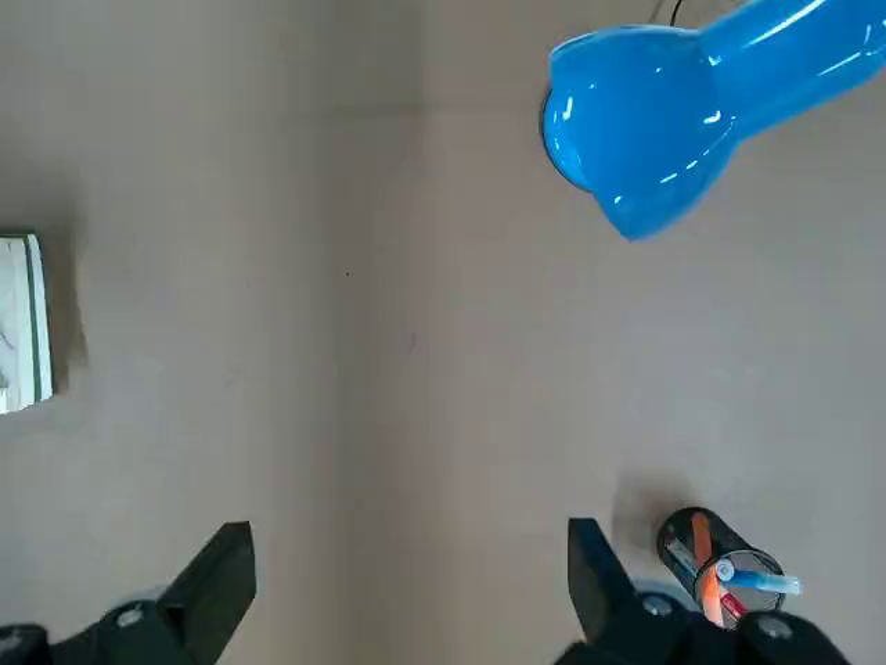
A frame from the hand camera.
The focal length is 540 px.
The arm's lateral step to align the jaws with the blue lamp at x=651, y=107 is 98 mm right.
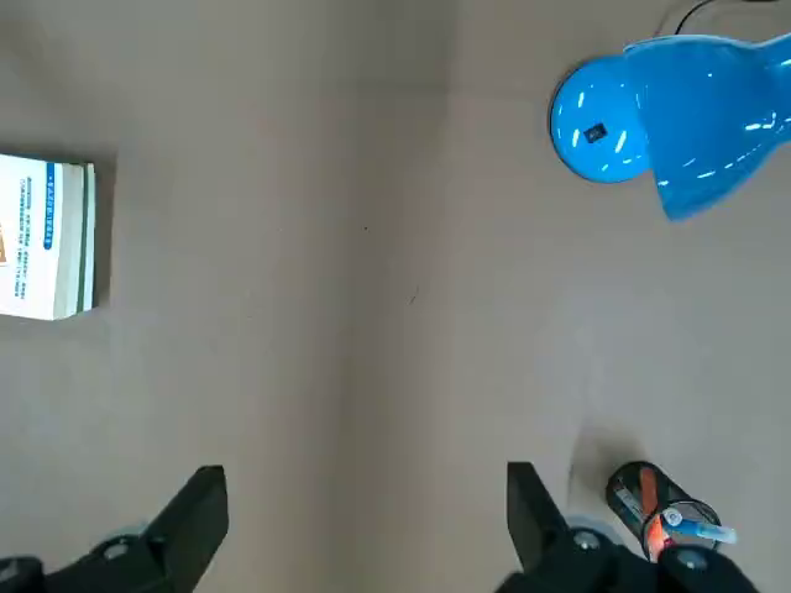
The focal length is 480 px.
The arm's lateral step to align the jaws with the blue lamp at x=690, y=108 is 158 mm right.
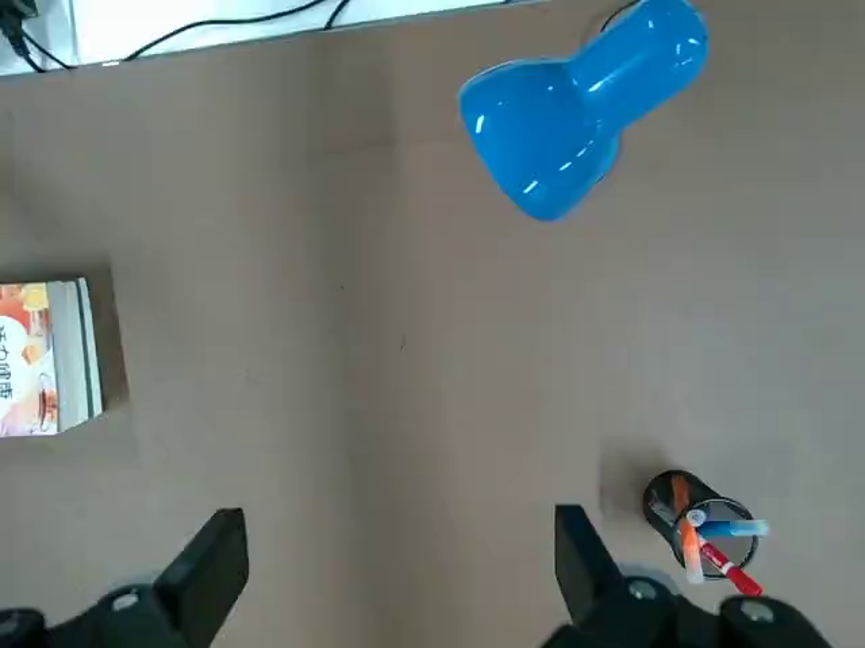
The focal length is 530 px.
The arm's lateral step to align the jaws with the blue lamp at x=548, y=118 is 74 mm right.
